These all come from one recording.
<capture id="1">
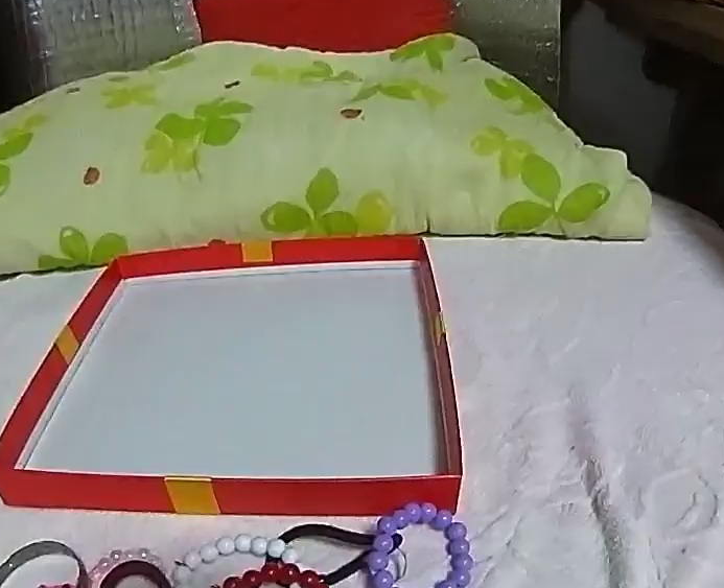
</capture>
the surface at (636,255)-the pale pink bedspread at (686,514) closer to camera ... The pale pink bedspread at (686,514)
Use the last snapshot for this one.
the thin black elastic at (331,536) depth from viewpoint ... 30 cm
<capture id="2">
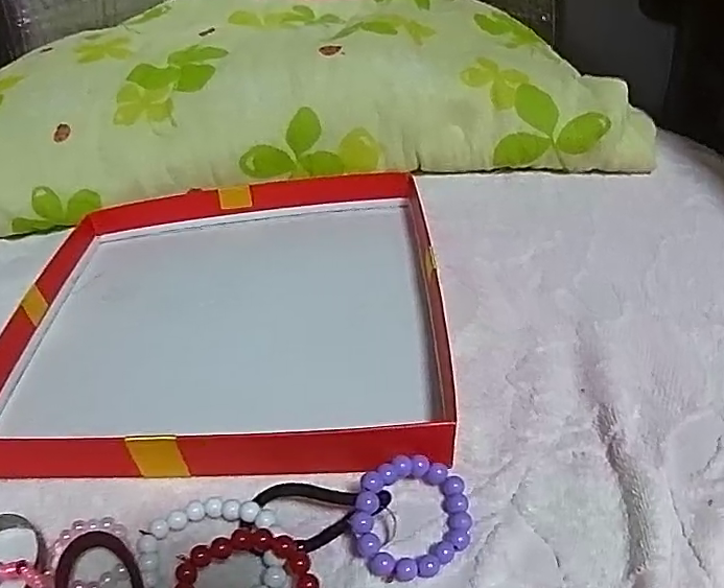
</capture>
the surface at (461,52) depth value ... 57 cm
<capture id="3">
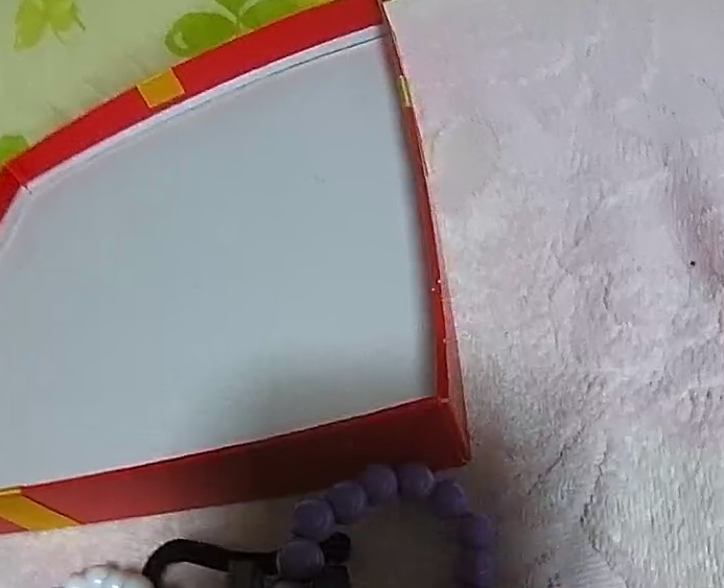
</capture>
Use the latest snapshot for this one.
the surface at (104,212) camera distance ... 31 cm
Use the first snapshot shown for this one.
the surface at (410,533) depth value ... 31 cm
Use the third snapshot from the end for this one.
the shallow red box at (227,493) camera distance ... 31 cm
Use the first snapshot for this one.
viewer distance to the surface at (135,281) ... 54 cm
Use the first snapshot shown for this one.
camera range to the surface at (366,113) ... 59 cm
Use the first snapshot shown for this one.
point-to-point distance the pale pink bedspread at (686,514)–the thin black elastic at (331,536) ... 20 cm
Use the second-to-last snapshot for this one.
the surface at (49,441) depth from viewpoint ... 28 cm
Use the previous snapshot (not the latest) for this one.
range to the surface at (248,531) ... 25 cm
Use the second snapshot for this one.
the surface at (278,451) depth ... 28 cm
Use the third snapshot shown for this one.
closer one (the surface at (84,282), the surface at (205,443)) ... The surface at (205,443)
